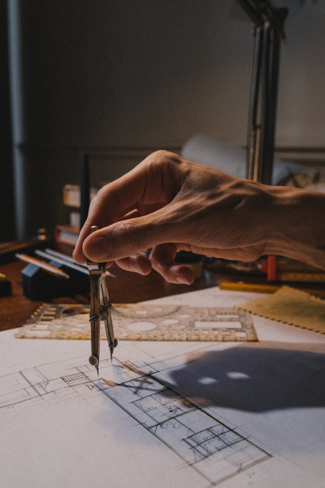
Operator: Figure out whether the drafting template stencil at (144, 322) or the drawing compass at (100, 309) is nearer the camera.
[1] the drawing compass
[2] the drafting template stencil
Robot: 1
Operator: how long is the thing, the drafting template stencil at (144, 322)
[1] 22.0 cm
[2] 33.1 cm
Robot: 1
Operator: length the drawing compass at (100, 309) please
[1] 11.7 cm
[2] 7.7 cm
Robot: 1
